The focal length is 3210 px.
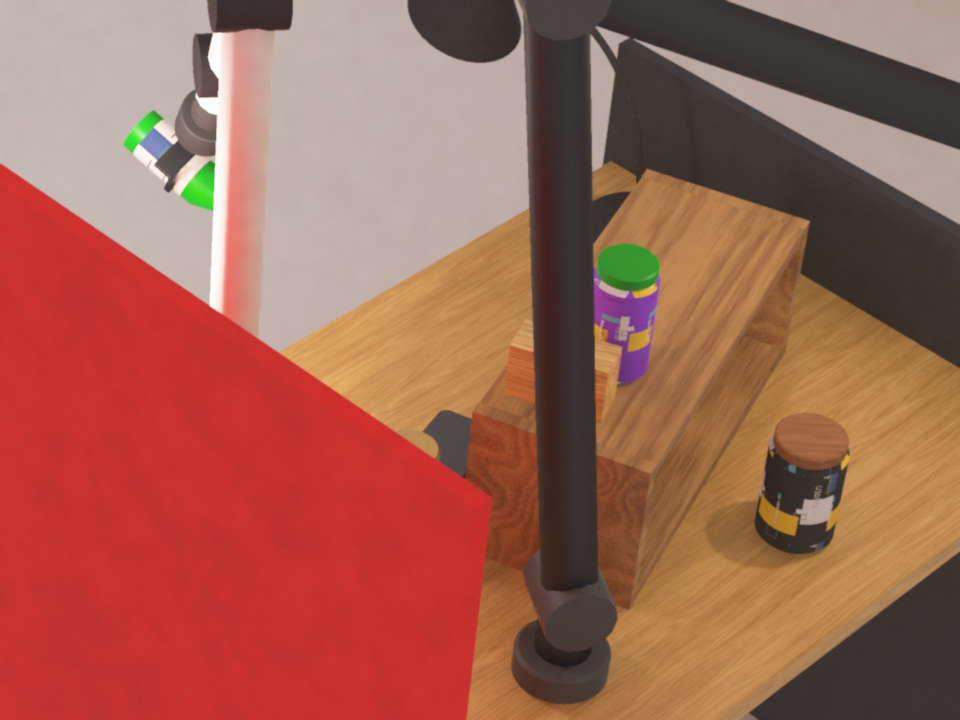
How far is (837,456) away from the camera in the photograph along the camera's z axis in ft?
10.67

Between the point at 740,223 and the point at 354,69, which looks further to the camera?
the point at 354,69

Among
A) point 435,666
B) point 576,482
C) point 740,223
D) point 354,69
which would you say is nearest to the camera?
point 435,666

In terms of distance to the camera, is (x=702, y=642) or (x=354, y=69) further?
(x=354, y=69)

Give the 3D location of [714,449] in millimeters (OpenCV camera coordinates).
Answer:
(250, 95, 3421)

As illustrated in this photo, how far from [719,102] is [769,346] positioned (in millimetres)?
306

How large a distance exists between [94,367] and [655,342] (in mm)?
689

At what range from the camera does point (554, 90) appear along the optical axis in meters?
2.67

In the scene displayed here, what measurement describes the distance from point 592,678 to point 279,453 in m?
0.55

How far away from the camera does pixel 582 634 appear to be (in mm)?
3077

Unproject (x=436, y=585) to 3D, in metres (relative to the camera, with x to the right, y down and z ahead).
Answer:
(-0.035, 0.184, 2.616)

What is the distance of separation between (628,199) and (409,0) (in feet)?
1.52

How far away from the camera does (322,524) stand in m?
2.69

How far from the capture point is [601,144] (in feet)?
16.66

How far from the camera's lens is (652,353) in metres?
3.27

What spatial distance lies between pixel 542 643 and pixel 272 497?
1.570 ft

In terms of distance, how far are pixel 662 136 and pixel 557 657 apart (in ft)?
2.86

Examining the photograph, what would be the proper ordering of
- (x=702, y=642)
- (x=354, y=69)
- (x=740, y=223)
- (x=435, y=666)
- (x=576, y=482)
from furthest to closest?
(x=354, y=69) > (x=740, y=223) > (x=702, y=642) > (x=576, y=482) > (x=435, y=666)

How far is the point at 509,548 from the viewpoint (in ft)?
10.70

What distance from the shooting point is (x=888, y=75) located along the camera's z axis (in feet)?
9.01

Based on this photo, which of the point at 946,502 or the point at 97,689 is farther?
the point at 946,502

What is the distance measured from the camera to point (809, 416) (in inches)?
129.78

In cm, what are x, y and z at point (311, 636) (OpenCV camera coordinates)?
(-14.6, 24.0, 277.8)
